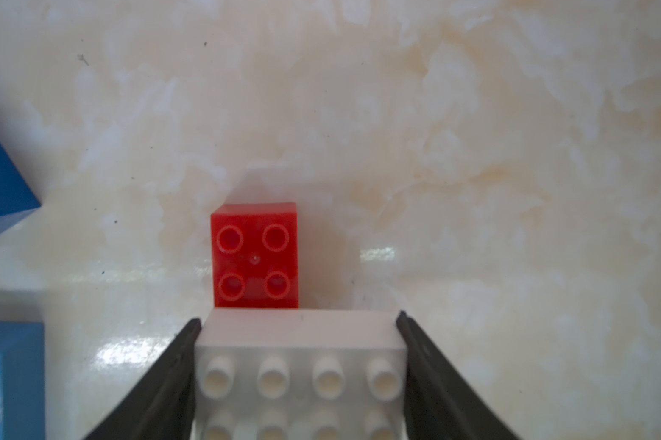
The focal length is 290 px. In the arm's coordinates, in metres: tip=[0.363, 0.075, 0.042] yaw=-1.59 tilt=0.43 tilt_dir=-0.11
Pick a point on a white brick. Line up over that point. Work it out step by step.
White brick: pixel (301, 368)
Where the gripper would land: (301, 341)
Gap right in the image ≈ -0.001 m
Gap up in the image ≈ 0.005 m (measured in the arm's xy plane; from this camera angle, the point appears below the landing spot)
Image right, in the arm's axes = (cos(yaw), sin(yaw)) = (cos(-1.59), sin(-1.59)) = (-0.019, -1.000)
Image up, in the arm's axes = (-sin(yaw), cos(yaw)) = (1.000, -0.019)
Move = gap right × image right + gap up × image up = -0.001 × (-0.019, -1.000) + 0.005 × (1.000, -0.019) = (0.005, 0.001) m
Goal = tip + move = (0.363, 0.075) + (0.005, 0.001) = (0.368, 0.076) m
Length of the move = √(0.005² + 0.001²) = 0.005 m
Lined up already (within 0.02 m)? 0.005 < 0.02, so yes
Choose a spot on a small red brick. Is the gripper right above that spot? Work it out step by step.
Small red brick: pixel (254, 255)
Where the gripper would land: (301, 341)
Gap right in the image ≈ -0.016 m
Gap up in the image ≈ 0.024 m
Image right, in the arm's axes = (cos(yaw), sin(yaw)) = (cos(-1.59), sin(-1.59)) = (-0.019, -1.000)
Image up, in the arm's axes = (-sin(yaw), cos(yaw)) = (1.000, -0.019)
Move = gap right × image right + gap up × image up = -0.016 × (-0.019, -1.000) + 0.024 × (1.000, -0.019) = (0.024, 0.016) m
Goal = tip + move = (0.363, 0.075) + (0.024, 0.016) = (0.387, 0.091) m
Length of the move = √(0.024² + 0.016²) = 0.029 m
Lined up (within 0.02 m)? 0.029 ≥ 0.02, so no
